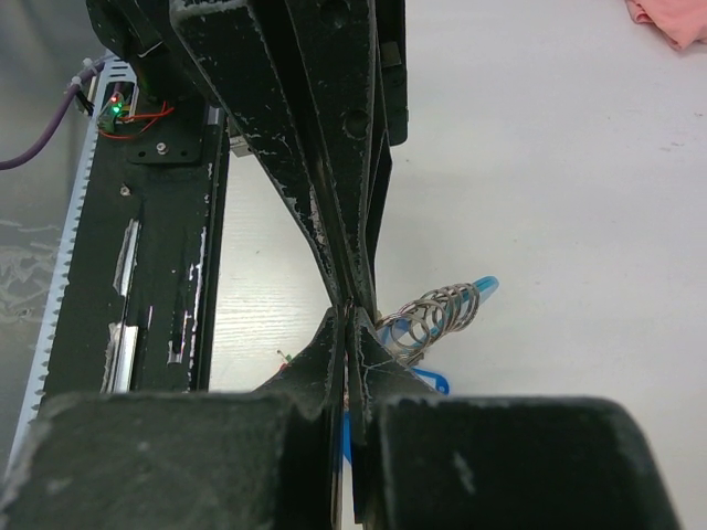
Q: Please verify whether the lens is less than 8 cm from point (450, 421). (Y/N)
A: Y
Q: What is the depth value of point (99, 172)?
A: ~40.3 cm
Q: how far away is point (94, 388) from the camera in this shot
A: ~33.3 cm
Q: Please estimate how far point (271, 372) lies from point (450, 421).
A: ~32.9 cm
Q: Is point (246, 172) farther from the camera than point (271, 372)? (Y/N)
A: Y
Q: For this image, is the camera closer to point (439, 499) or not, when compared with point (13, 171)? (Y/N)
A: Y
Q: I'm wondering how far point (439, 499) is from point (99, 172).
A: ~45.9 cm
